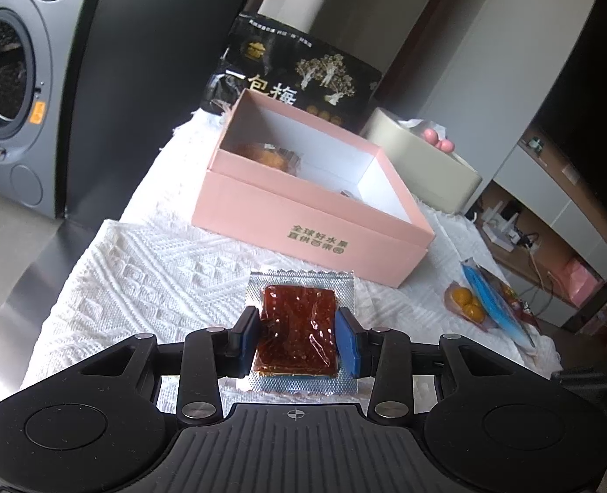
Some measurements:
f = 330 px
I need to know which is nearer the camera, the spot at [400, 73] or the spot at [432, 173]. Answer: spot at [432, 173]
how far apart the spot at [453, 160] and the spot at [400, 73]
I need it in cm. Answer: 90.4
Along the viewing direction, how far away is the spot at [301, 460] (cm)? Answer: 4.9
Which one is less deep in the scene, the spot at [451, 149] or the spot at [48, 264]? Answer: spot at [451, 149]
